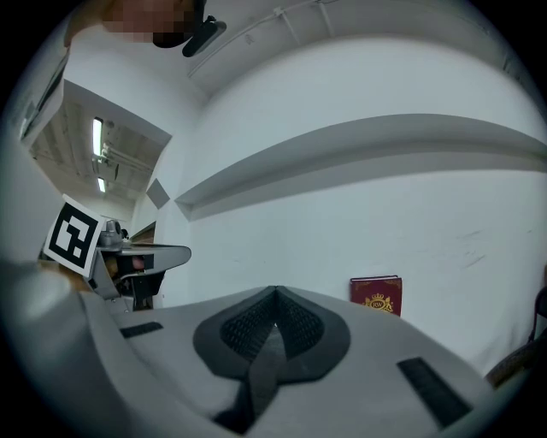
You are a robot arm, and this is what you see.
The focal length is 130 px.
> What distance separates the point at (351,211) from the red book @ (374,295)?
28.8 cm
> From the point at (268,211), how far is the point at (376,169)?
48.3 cm
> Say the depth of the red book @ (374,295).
29.6 cm
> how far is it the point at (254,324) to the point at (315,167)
57.0 cm
